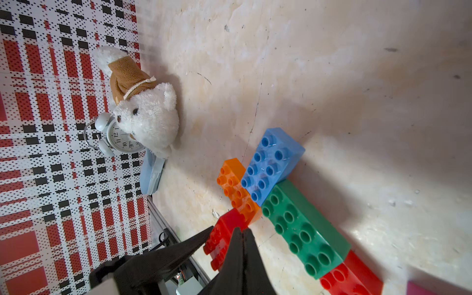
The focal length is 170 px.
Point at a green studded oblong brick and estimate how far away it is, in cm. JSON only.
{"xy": [320, 246], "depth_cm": 11.8}
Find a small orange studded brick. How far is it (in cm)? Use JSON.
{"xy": [231, 172], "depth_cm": 18.1}
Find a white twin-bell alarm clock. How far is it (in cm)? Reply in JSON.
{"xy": [117, 139], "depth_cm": 45.5}
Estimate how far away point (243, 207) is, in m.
0.166
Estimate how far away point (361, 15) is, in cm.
11.6
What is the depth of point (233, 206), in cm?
17.8
